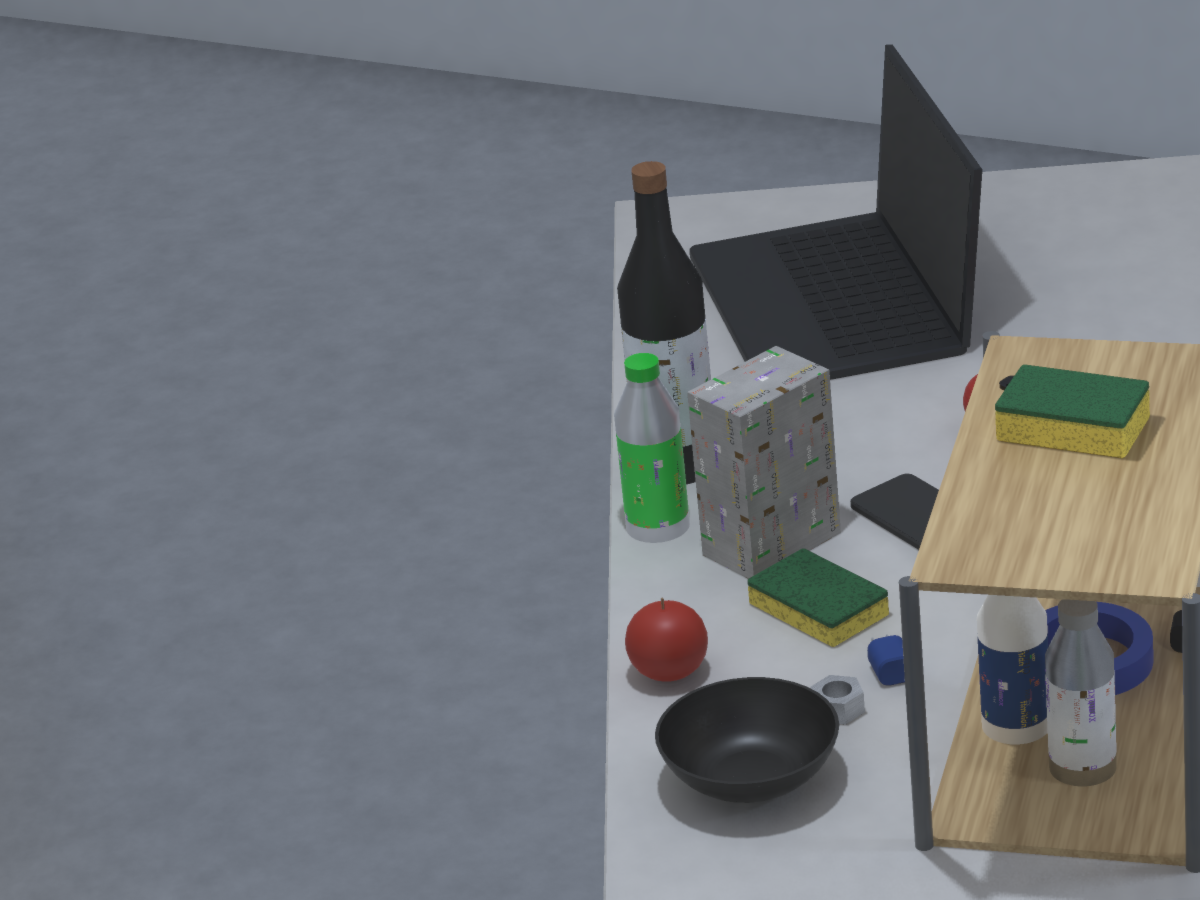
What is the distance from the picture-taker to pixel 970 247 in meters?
3.348

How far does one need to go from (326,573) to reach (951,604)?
6.736 ft

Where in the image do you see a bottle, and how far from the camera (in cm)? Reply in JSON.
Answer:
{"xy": [650, 455], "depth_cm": 312.2}

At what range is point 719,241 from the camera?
11.906ft

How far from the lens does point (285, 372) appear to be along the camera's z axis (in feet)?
18.006

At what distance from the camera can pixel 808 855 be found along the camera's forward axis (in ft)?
9.041

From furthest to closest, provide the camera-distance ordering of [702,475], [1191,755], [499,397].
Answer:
[499,397], [702,475], [1191,755]

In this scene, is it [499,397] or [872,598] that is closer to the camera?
[872,598]

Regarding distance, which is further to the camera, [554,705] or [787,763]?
[554,705]

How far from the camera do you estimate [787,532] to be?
3103mm

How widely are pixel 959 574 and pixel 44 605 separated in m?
2.561

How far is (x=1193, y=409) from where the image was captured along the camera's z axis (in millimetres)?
2805

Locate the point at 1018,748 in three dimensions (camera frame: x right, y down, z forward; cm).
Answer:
(33.1, 23.6, 283.7)

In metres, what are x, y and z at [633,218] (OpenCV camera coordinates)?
(0.035, -0.240, 3.718)

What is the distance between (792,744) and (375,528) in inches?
88.61

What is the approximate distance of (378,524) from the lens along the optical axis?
5.075 metres

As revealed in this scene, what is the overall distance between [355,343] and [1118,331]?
2.303 meters

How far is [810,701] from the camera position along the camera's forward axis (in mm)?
2867
